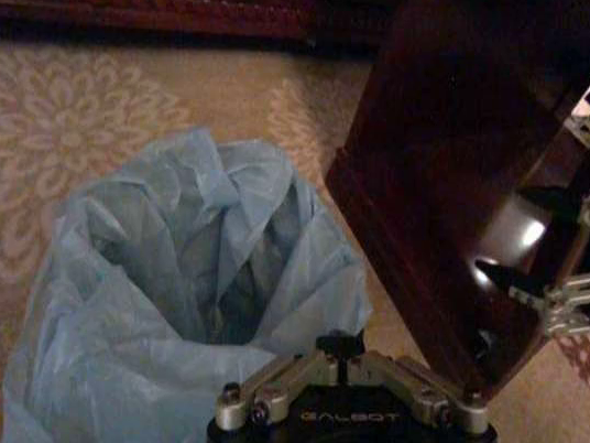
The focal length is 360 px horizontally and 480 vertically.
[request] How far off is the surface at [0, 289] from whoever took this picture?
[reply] 48.6 centimetres
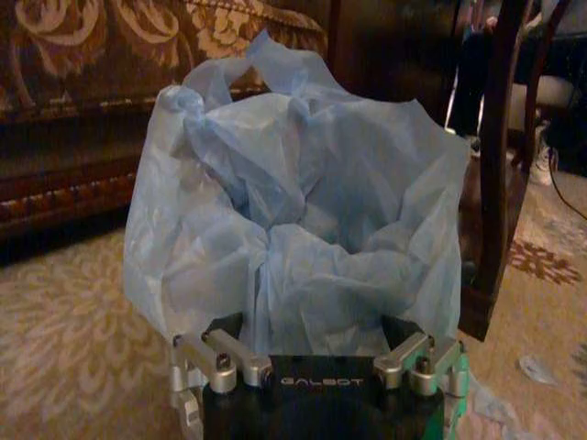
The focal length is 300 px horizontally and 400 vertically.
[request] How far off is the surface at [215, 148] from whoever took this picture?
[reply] 26.5 centimetres
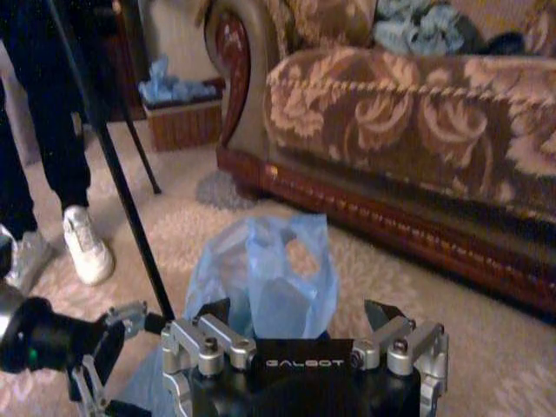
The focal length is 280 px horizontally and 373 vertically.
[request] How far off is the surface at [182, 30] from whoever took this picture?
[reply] 232.5 centimetres
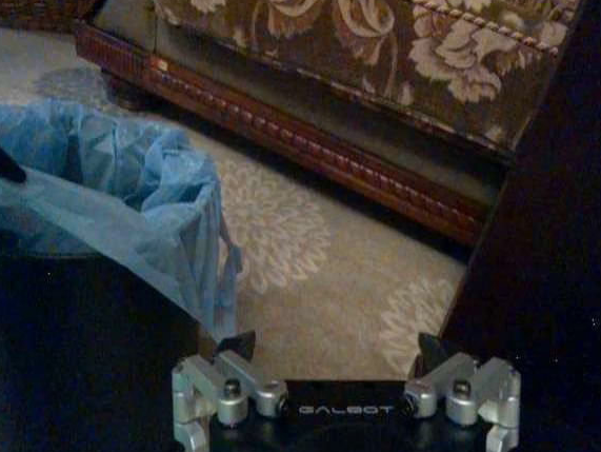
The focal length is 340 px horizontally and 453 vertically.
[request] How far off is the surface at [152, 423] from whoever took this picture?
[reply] 38.0 centimetres
